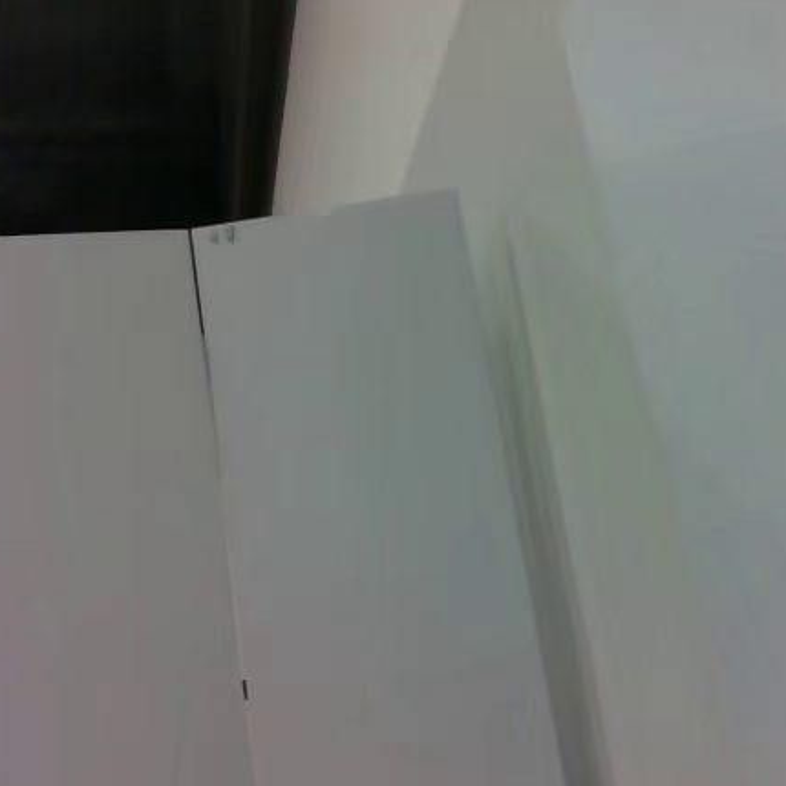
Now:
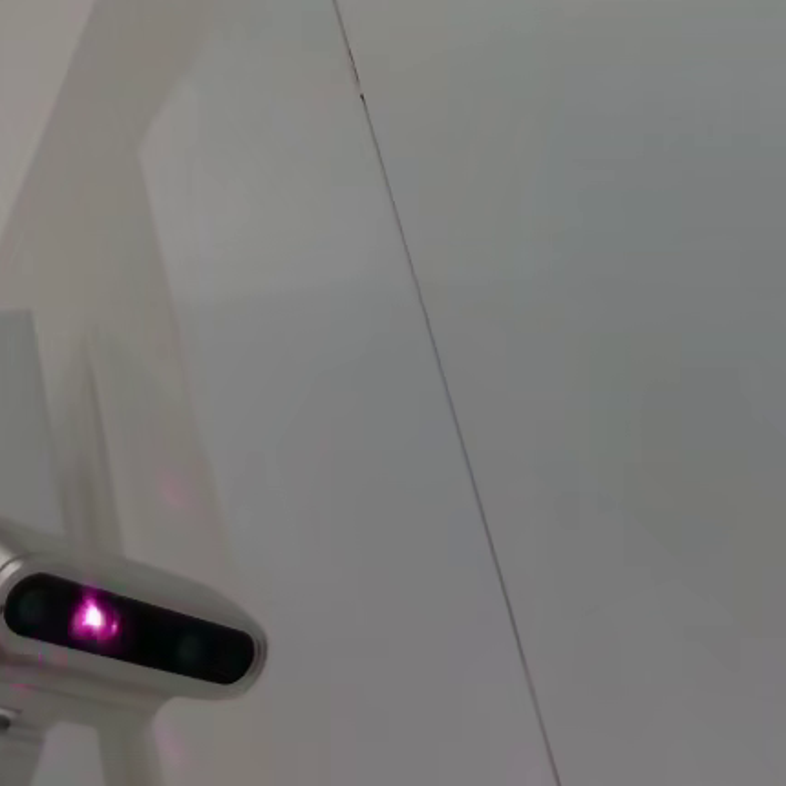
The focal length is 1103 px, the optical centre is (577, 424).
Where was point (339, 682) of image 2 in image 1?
[767, 526]
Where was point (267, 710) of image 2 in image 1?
[693, 549]
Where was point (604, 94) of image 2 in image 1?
out of view
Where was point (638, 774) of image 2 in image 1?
out of view
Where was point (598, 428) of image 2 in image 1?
out of view
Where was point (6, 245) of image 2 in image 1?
[439, 118]
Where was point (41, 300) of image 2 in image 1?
[473, 167]
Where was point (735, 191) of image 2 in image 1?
out of view
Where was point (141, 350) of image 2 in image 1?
[568, 208]
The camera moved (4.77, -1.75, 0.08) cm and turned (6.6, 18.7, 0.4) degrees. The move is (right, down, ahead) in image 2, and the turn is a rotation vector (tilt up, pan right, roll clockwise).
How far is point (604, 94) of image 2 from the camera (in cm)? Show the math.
Match in image 1: out of view, so can't triangulate
Estimated depth ≈ 56.5 cm
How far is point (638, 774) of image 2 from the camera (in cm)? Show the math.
Match in image 1: out of view, so can't triangulate
Estimated depth ≈ 57.4 cm
